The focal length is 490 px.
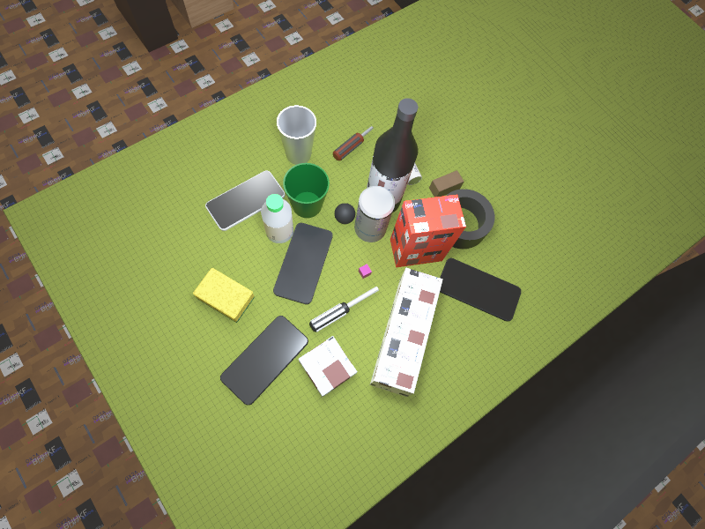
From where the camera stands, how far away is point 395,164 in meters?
0.83

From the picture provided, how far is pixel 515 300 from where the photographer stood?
3.149ft

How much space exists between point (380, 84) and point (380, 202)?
388mm

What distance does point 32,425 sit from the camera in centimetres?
155.1

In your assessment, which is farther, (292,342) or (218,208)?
(218,208)

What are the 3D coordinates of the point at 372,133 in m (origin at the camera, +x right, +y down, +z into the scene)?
(0.044, -0.290, 1.079)

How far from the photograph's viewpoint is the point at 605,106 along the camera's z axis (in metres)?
1.15

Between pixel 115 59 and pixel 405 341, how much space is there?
190.4cm

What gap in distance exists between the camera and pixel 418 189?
1.04 meters

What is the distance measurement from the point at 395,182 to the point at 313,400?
421mm

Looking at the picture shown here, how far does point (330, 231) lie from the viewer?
98.2 cm

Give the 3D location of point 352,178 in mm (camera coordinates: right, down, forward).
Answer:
(-1, -183, 1036)

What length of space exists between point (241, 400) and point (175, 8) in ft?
6.53

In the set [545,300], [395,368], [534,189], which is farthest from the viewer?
[534,189]

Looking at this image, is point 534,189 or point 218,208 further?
point 534,189

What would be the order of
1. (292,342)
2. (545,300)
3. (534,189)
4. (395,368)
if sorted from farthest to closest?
(534,189) → (545,300) → (292,342) → (395,368)

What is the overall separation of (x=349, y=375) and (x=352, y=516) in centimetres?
23.1

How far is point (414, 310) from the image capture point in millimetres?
874

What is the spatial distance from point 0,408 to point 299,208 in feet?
4.35

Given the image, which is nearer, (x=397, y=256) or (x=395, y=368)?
(x=395, y=368)

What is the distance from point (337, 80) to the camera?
112.1 centimetres

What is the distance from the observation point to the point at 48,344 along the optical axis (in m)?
1.64

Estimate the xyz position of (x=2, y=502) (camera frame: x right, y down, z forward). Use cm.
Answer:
(-105.9, 71.8, 147.3)
